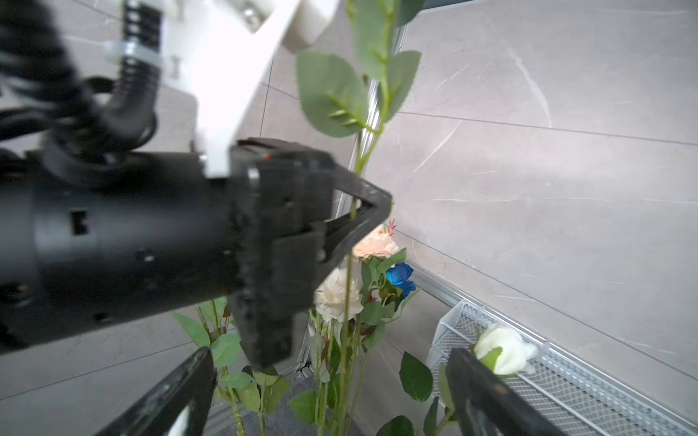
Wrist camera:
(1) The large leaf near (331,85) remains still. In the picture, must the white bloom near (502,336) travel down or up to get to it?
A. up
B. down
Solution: A
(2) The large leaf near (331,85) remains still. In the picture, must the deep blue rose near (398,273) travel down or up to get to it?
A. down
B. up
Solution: B
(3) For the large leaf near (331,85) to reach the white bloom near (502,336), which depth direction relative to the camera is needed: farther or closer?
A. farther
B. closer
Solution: A
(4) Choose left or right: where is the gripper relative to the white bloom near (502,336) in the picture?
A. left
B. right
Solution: A
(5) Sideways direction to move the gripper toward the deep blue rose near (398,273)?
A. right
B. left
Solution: A
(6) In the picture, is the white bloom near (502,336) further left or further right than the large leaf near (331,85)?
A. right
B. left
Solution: A
